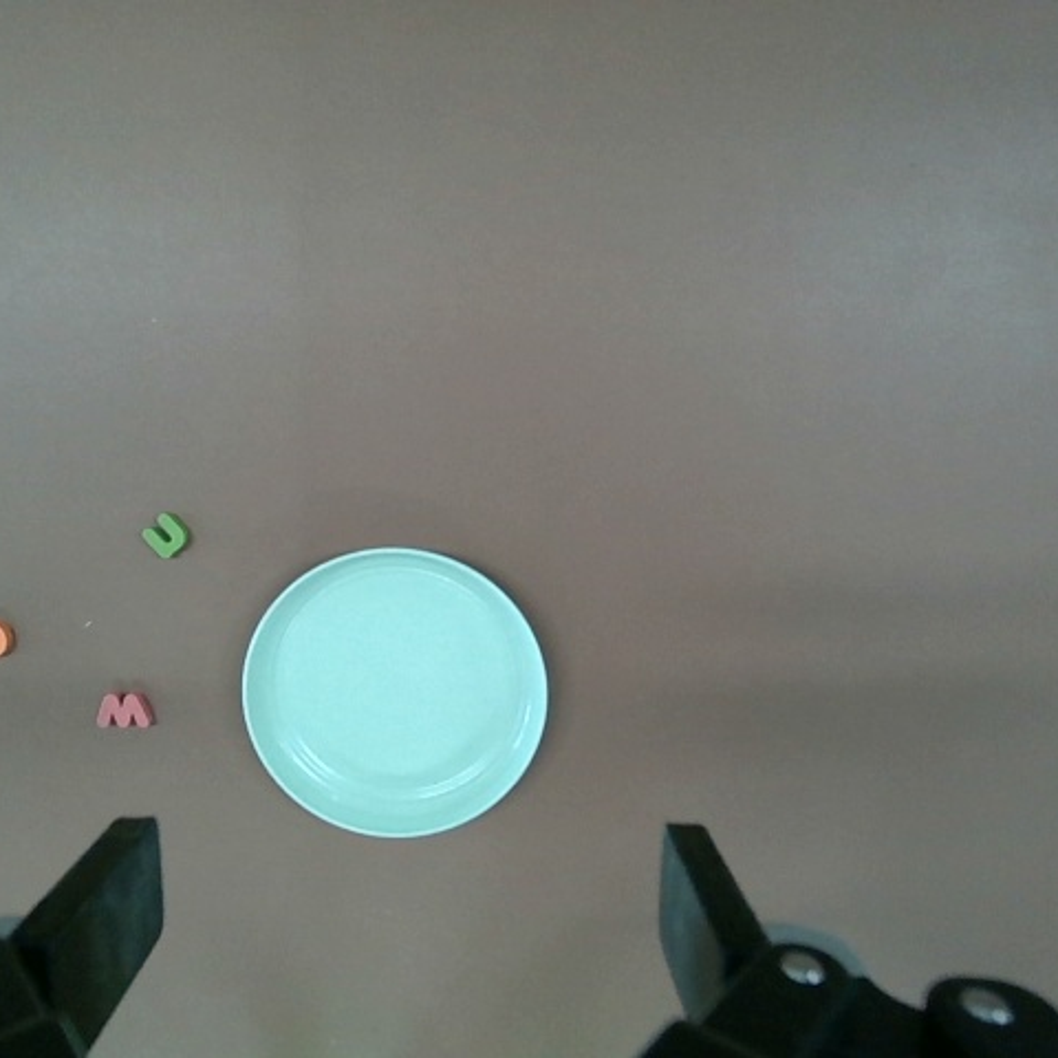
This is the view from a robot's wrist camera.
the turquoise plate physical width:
19.7 cm.
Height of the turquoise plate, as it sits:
1.9 cm.
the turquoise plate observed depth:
57.4 cm.
